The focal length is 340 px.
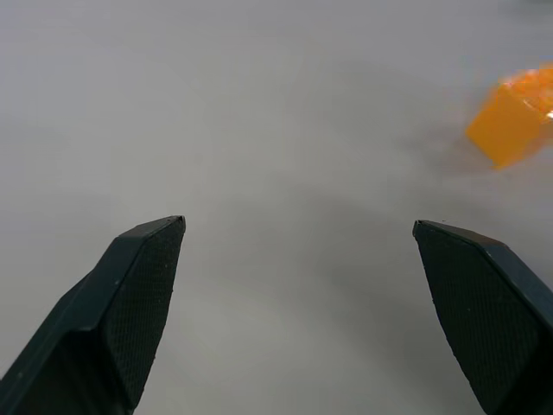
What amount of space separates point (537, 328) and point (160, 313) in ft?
0.251

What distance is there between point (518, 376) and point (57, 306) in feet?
0.275

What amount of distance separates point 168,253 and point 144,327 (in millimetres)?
21

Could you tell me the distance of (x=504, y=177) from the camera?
204 millimetres

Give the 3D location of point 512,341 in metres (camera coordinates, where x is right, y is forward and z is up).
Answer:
(0.044, 0.062, -0.024)

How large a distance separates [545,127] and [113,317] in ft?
0.713

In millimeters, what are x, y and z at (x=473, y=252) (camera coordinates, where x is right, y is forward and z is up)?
(43, 73, -10)

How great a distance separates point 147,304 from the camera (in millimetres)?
73

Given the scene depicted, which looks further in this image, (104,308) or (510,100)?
(510,100)

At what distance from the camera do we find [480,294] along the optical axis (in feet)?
0.231

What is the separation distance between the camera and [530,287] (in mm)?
63

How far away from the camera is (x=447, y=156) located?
209 mm

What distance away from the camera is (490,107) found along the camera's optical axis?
0.657 feet

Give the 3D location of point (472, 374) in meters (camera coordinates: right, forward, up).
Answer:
(0.042, 0.072, -0.036)

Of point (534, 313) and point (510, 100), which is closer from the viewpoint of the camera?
point (534, 313)

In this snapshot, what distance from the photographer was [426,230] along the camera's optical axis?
0.096 meters

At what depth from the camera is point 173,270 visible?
0.093 m

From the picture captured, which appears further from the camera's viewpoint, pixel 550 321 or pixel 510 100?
pixel 510 100

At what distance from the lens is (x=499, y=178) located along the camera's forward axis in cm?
20.3

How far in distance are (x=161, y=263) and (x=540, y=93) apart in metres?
0.216
